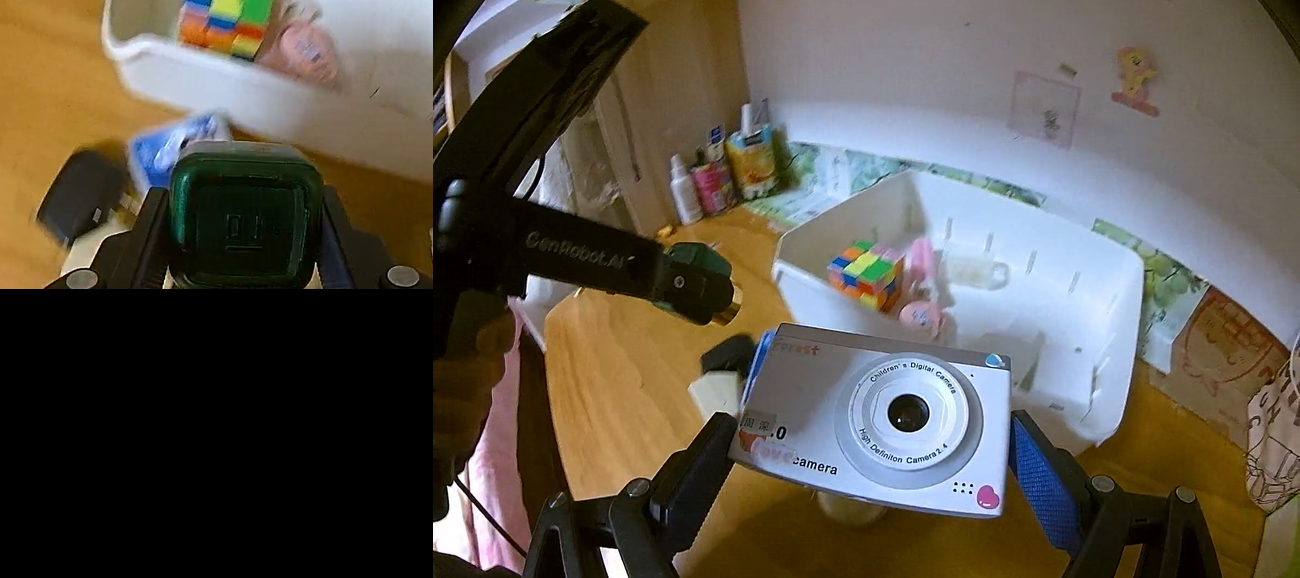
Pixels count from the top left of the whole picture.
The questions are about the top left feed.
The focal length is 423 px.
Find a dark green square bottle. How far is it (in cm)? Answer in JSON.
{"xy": [243, 223], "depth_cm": 9.5}
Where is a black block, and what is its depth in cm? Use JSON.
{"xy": [79, 201], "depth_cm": 21.8}
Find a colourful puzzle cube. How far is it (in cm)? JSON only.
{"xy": [227, 5], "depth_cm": 25.7}
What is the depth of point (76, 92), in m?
0.27
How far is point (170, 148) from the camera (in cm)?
23.3
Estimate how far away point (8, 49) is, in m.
0.27
